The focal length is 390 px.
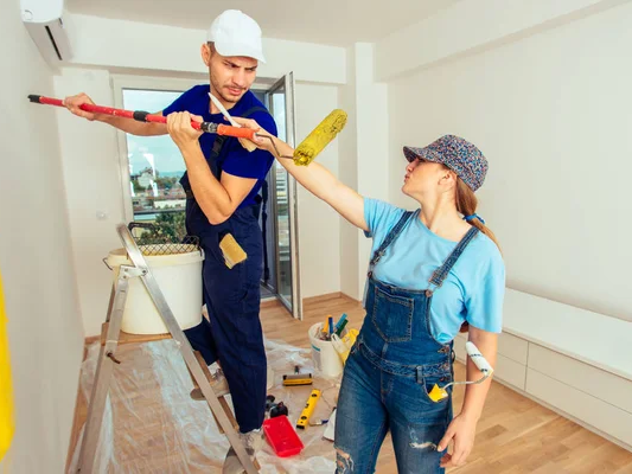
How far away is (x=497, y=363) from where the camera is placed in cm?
226

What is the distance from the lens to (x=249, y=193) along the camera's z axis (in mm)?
1362

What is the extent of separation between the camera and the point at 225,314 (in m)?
1.36

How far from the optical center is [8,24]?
1360mm

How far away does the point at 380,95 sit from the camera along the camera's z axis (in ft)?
11.4

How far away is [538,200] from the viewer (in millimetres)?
2404

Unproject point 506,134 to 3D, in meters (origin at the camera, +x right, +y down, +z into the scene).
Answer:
(1.23, -0.66, 2.54)

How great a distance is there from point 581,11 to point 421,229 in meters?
1.80

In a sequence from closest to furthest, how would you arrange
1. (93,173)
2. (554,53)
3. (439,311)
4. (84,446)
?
(439,311), (84,446), (554,53), (93,173)

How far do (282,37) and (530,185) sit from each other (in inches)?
83.4

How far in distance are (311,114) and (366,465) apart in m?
2.99

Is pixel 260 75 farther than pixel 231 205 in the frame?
Yes

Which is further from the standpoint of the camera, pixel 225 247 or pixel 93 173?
pixel 93 173

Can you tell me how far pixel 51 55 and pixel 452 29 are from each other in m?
2.50

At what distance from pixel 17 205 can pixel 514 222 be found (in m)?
2.60

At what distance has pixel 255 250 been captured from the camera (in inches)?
55.4

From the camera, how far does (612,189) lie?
2.06 m

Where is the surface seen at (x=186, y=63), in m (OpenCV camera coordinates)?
(-0.94, -1.27, 2.83)

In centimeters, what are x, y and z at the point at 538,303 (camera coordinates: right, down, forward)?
(132, 40, 234)

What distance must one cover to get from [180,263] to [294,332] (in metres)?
1.97

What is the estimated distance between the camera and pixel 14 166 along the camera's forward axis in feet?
3.90

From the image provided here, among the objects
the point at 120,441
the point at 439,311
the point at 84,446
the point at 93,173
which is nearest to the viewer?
the point at 439,311
